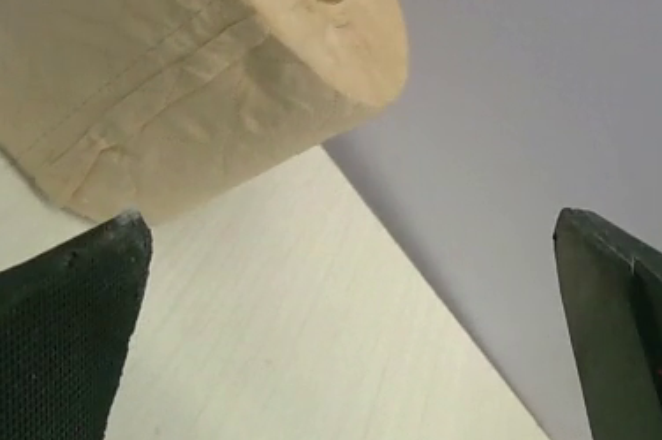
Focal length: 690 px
Still short of the roll after the jaws advance 20 centimetres straight ahead? Return a boolean.
false
What left-right shift would put the TCP in line with the roll, in cm?
left 4 centimetres
